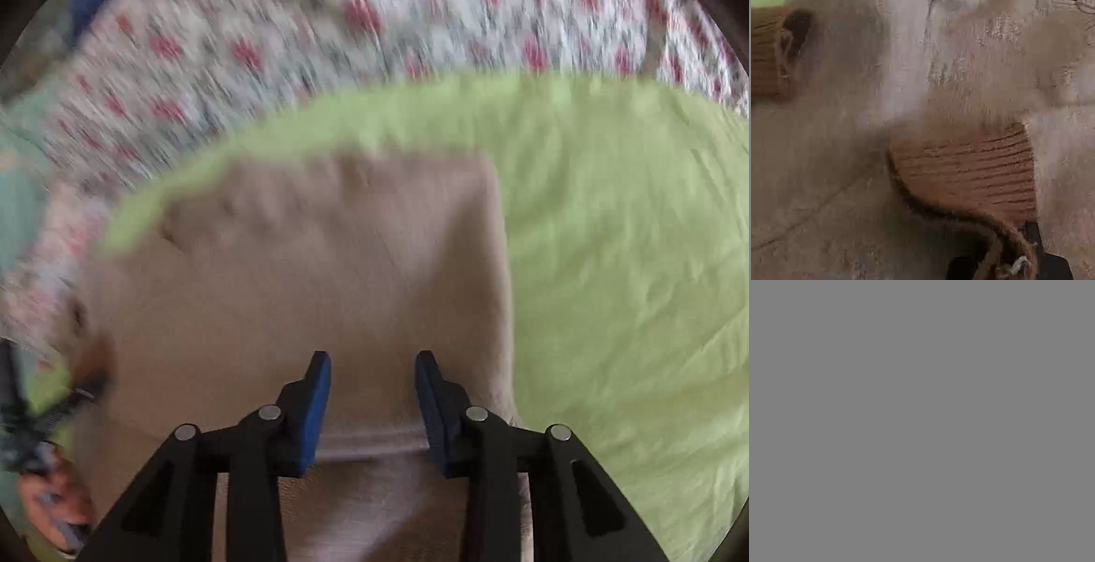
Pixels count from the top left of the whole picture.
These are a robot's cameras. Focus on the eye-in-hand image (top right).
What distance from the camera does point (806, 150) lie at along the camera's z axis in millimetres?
126

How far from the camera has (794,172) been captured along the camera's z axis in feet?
0.403

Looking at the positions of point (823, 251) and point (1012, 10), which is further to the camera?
point (1012, 10)

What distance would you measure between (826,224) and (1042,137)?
10.4cm

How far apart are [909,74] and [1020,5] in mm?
106

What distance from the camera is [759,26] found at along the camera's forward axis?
131 millimetres

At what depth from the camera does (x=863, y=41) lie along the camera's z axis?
0.131 meters

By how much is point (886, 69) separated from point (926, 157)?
4.2 cm

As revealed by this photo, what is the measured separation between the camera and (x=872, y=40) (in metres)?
0.130

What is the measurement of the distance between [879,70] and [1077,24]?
0.477 feet

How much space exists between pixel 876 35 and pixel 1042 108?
0.297 ft

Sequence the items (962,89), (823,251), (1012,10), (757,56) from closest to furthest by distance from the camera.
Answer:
(823,251) < (757,56) < (962,89) < (1012,10)

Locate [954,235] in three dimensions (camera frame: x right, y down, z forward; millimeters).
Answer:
(11, 35, 110)

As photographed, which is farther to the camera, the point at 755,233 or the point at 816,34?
the point at 816,34

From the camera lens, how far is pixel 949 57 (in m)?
0.168

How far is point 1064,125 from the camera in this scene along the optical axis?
14.4cm

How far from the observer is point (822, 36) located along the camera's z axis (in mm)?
136

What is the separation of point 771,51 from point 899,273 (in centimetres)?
11.1

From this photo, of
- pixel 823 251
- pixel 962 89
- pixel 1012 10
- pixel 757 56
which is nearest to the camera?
pixel 823 251

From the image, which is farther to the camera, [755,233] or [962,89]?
[962,89]

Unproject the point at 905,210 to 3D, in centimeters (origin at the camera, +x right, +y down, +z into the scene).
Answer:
(-0.7, 2.7, 11.6)

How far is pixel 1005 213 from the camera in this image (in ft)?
0.370

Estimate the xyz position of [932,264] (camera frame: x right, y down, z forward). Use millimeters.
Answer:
(2, 45, 107)
